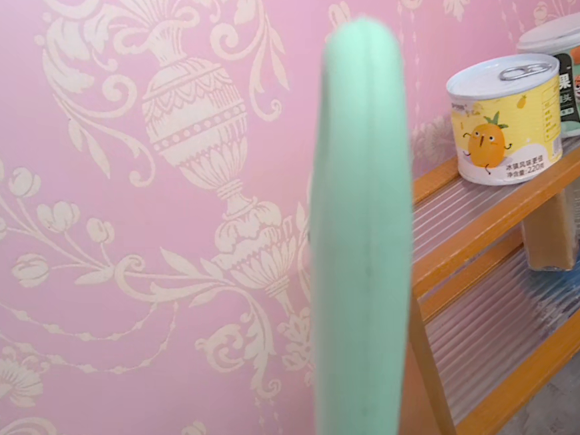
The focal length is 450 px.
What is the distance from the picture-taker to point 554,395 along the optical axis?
0.46 metres

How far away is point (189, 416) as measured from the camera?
1.452 feet

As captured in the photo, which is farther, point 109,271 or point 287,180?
point 287,180

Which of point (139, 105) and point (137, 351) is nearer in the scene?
point (139, 105)

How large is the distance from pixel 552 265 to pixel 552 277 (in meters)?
0.01

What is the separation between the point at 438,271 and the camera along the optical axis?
9.55 inches

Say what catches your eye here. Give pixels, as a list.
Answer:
- spatula (359, 256)

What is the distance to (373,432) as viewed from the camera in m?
0.06

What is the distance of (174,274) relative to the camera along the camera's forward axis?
40.7 cm

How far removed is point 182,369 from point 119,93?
0.756ft

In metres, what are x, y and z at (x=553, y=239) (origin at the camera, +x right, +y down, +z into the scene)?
(0.244, 0.019, 0.383)

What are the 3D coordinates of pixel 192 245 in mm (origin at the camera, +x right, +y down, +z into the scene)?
(-81, 23, 406)

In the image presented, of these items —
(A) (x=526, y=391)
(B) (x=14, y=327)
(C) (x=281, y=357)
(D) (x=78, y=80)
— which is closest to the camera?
(A) (x=526, y=391)

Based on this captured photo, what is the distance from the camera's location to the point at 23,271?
36.7cm

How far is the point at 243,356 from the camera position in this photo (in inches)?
17.68

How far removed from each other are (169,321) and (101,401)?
0.08m

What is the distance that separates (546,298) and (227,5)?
36.0cm

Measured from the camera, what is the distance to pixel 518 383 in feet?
1.02
